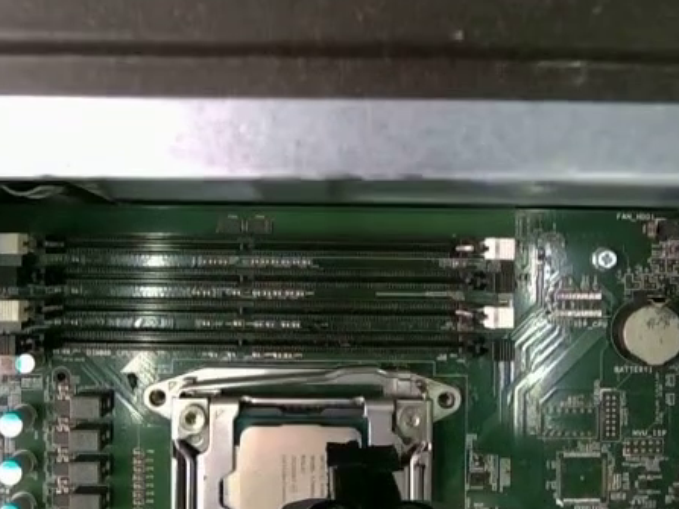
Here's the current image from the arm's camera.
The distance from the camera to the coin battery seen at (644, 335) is 19 cm.
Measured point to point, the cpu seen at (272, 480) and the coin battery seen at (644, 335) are 13 cm apart.
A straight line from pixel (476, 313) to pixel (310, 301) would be 5 cm long.
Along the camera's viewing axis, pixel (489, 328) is 19 cm out.
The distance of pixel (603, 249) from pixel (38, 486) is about 20 cm.
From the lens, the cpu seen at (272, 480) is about 19 cm away.
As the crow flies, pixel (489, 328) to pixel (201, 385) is 9 cm.
